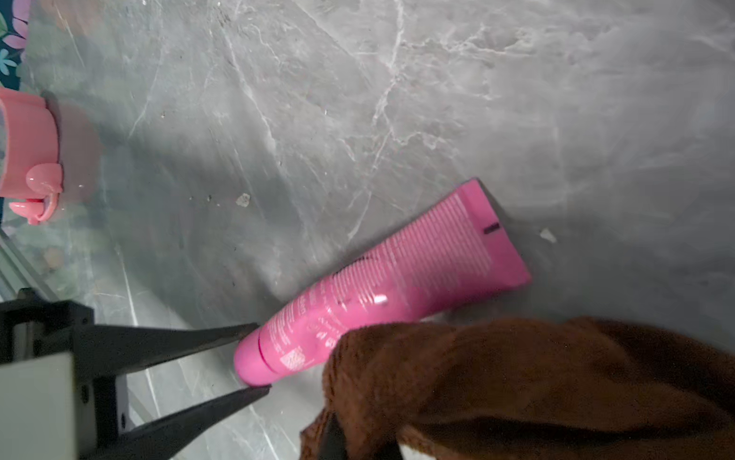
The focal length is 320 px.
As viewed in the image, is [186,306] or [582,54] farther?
[186,306]

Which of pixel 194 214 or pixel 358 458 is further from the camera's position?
pixel 194 214

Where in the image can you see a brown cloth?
(570, 395)

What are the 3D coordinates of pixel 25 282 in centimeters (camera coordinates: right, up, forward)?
(-46.0, -6.6, 39.6)

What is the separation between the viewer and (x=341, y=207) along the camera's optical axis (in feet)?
0.573

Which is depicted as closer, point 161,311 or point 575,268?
point 575,268

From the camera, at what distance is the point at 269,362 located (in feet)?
0.548

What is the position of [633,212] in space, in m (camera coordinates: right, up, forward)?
(0.095, 0.006, 0.121)

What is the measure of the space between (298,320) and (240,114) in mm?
139

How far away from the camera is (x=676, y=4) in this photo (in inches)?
4.61

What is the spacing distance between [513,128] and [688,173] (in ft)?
0.188

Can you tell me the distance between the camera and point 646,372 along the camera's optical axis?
0.114 meters

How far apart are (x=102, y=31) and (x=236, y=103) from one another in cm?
23.5

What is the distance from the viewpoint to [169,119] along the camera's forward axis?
251mm

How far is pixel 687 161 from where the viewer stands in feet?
0.376

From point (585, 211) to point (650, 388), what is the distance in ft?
0.190

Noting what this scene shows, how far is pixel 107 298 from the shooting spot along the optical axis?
0.963 feet

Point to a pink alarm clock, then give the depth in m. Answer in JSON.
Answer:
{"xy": [21, 151], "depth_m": 0.327}

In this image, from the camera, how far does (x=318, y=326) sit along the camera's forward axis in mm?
156
